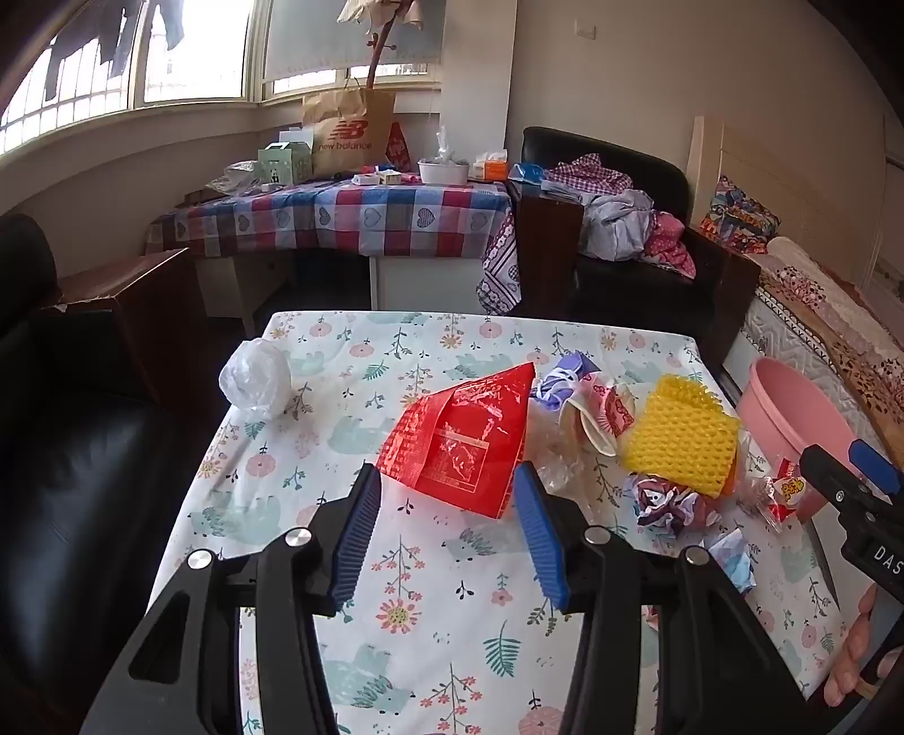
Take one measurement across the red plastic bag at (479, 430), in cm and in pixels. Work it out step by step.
True size: about 7.4 cm
Edges: (406, 408), (523, 443)
Size in the image = sqrt((523 - 406)^2 + (443 - 408)^2) = 122 px
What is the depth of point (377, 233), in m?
0.92
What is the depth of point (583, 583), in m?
0.06
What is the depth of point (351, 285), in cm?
151.2
